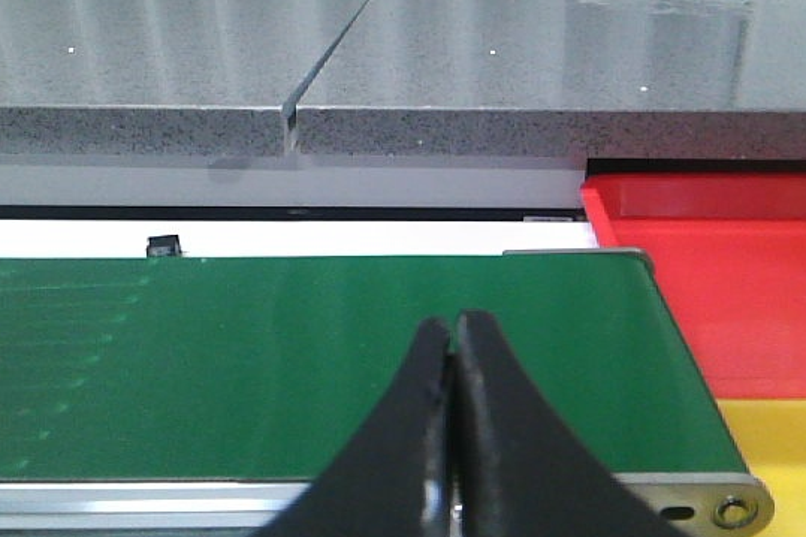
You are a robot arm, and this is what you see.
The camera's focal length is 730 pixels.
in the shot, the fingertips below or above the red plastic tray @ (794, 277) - Below.
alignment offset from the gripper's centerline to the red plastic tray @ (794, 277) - Right 223 millimetres, down 168 millimetres.
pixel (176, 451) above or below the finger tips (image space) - Below.
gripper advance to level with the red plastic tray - 340 millimetres.
